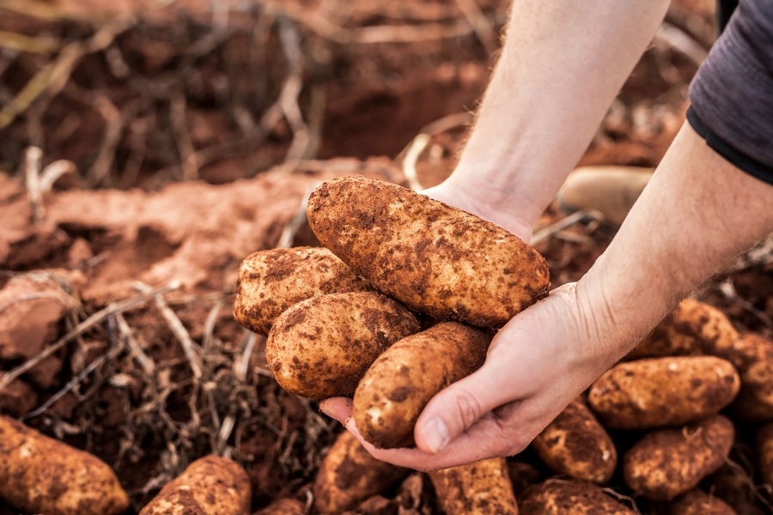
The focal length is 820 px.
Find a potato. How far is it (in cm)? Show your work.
Position in the image: (427, 251)
Edge pixels: (308, 201), (538, 299)
Size in the image = √((538 - 308)² + (299 - 201)²) = 250 px
Actual size ≈ 15.0 cm
Distance from the camera = focal length · actual size / size in the image = 820 · 15.0 / 250 = 49.2 cm
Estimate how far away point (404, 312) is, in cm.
50.7
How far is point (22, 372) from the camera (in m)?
0.616
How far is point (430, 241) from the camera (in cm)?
49.4
